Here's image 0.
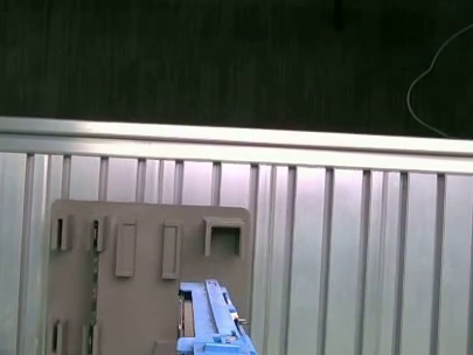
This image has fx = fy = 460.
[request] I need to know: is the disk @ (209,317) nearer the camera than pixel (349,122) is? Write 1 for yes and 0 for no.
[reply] 1
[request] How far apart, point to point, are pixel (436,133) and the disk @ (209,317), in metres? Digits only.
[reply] 1.36
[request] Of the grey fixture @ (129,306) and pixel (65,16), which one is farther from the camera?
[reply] pixel (65,16)
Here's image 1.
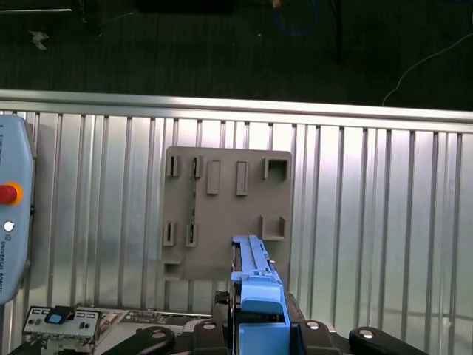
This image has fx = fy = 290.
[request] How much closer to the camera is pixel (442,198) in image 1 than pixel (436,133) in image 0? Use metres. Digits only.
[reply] 0.89
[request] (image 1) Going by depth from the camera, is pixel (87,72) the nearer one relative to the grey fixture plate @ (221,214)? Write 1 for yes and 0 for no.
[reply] 0
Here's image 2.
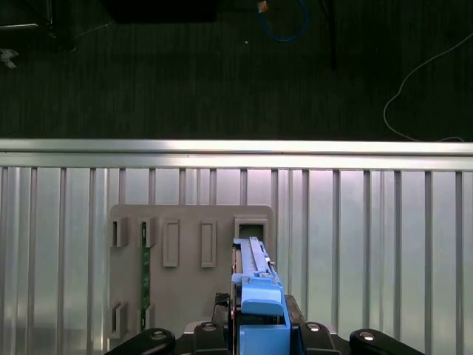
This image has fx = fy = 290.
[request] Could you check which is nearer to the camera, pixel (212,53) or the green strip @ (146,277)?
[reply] green strip @ (146,277)
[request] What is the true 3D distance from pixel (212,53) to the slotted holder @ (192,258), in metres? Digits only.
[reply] 1.05
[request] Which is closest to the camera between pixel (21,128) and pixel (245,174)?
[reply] pixel (245,174)
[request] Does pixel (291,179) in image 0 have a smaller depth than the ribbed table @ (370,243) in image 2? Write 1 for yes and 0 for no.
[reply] 0
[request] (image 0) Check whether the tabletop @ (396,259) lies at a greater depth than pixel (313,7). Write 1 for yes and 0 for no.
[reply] 0
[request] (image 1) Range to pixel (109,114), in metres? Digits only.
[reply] 0.49
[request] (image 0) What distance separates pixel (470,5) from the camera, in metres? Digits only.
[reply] 1.41
